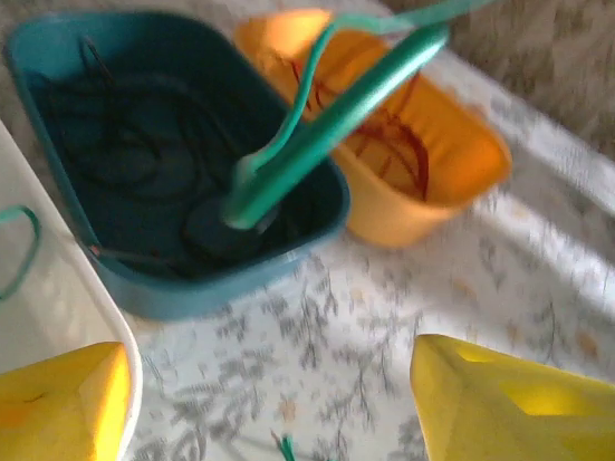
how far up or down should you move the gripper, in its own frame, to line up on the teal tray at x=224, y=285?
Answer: 2.5 in down
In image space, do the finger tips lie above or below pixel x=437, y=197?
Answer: below
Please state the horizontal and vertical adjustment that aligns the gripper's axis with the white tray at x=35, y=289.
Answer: 5.1 in left / 3.1 in down
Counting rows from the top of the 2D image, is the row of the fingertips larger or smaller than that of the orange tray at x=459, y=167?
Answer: larger
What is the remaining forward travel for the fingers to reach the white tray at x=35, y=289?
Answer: 5.0 in
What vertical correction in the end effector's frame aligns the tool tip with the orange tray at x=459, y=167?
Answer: 2.9 in down
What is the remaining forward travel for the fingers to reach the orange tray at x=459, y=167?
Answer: 12.0 in
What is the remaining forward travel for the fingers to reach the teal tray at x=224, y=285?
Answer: 4.4 in
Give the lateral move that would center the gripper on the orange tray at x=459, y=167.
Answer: 7.0 in right
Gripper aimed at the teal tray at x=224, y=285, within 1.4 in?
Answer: no
